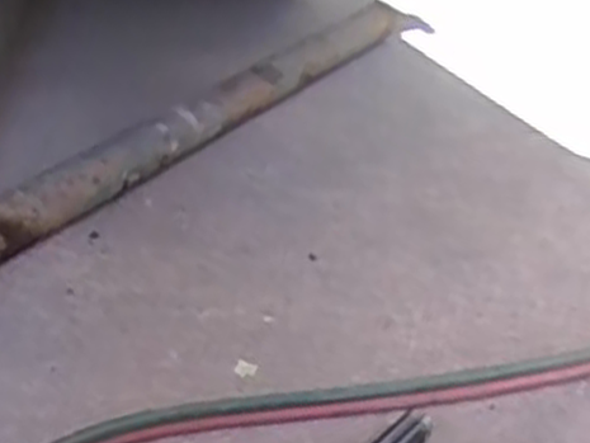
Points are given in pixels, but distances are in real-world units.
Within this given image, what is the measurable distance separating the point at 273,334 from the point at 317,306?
59mm

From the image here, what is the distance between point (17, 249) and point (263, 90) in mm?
480

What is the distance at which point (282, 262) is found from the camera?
1019 mm

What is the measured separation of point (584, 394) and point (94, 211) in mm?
535

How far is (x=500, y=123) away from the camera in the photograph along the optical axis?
1370 mm

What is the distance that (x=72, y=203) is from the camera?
102.6 cm

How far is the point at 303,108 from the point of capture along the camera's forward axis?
1333 millimetres

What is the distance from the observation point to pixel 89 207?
1048 millimetres

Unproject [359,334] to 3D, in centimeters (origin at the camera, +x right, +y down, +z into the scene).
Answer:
(6.1, 10.6, 92.4)

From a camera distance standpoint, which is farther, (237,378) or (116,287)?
(116,287)

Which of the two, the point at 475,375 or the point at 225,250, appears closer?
the point at 475,375

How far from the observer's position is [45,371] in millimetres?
842

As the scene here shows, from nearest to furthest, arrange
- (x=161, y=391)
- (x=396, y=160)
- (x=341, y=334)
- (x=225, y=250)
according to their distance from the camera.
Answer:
(x=161, y=391) < (x=341, y=334) < (x=225, y=250) < (x=396, y=160)

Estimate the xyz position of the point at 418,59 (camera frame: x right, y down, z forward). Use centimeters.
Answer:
(20.7, -27.3, 164.5)

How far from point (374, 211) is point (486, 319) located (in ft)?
0.776

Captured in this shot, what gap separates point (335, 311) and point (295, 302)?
0.135ft

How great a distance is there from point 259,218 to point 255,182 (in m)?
0.091

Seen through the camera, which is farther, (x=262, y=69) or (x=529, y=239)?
(x=262, y=69)

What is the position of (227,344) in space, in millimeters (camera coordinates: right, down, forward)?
(-61, 111, 889)

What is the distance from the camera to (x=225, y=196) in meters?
1.129

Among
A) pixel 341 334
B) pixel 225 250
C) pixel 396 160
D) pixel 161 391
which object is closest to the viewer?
pixel 161 391

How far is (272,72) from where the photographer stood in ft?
4.396

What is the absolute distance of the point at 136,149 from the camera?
3.605 feet
